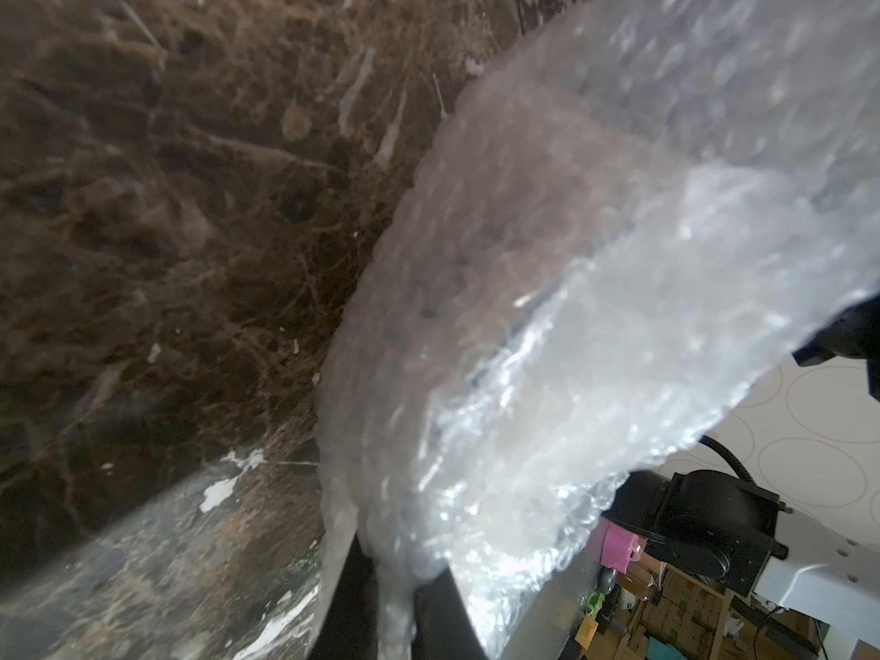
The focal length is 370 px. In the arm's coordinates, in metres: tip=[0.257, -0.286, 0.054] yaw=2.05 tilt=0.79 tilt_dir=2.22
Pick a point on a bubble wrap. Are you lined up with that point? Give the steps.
Bubble wrap: pixel (755, 97)
Where the gripper would land, going straight down: (304, 458)
Gap right in the picture ≈ 0.034 m
Gap up in the picture ≈ 0.092 m
Picture right, in the arm's axes = (cos(yaw), sin(yaw)) = (cos(2.05), sin(2.05)) = (-0.461, 0.887)
Picture up, in the arm's axes = (-sin(yaw), cos(yaw)) = (-0.887, -0.461)
Move = gap right × picture right + gap up × picture up = 0.034 × (-0.461, 0.887) + 0.092 × (-0.887, -0.461) = (-0.097, -0.012) m
Goal = tip + move = (0.257, -0.286) + (-0.097, -0.012) = (0.160, -0.298) m
Distance to move = √((-0.097)² + (-0.012)²) = 0.098 m
Lined up (within 0.02 m)? 0.098 ≥ 0.02, so no
